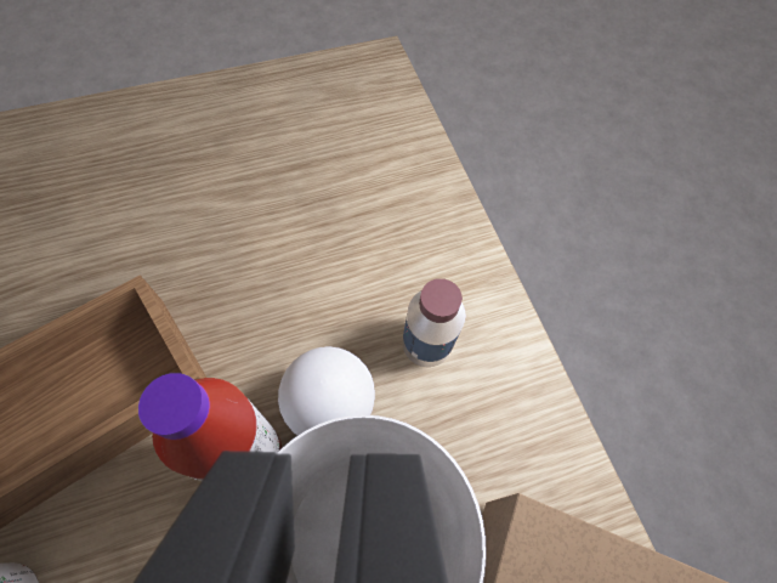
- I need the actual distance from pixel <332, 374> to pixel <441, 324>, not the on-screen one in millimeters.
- ~87 millimeters.
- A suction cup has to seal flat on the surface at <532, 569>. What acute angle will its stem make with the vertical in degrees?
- ~0°.
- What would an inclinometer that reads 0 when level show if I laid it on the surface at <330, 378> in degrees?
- ~9°.
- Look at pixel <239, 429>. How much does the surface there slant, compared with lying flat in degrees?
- ~66°.
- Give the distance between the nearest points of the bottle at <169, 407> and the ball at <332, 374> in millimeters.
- ~11 millimeters.
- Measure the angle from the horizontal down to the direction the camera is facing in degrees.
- ~64°.
